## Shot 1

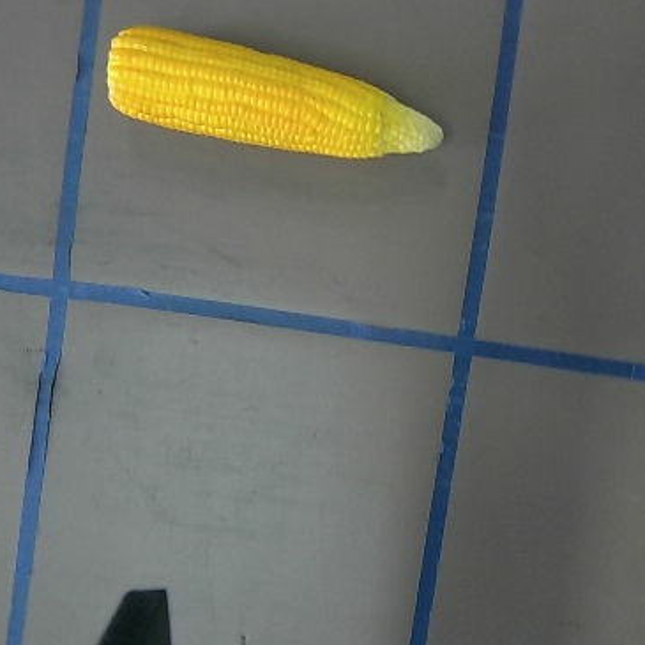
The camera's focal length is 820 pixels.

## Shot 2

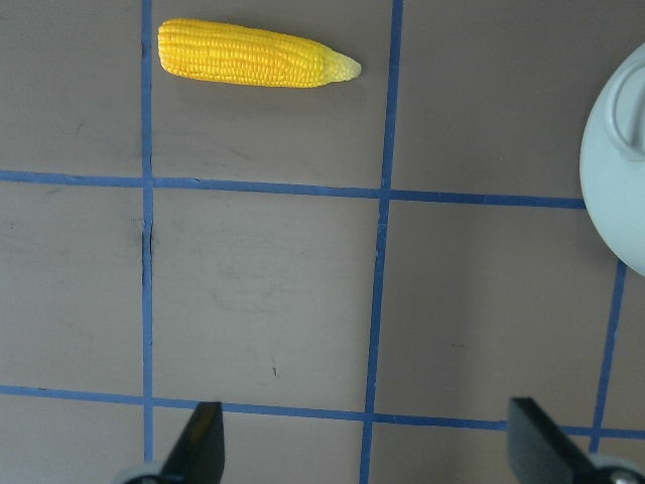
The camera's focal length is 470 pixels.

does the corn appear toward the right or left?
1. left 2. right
1
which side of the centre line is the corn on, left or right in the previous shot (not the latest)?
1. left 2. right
1
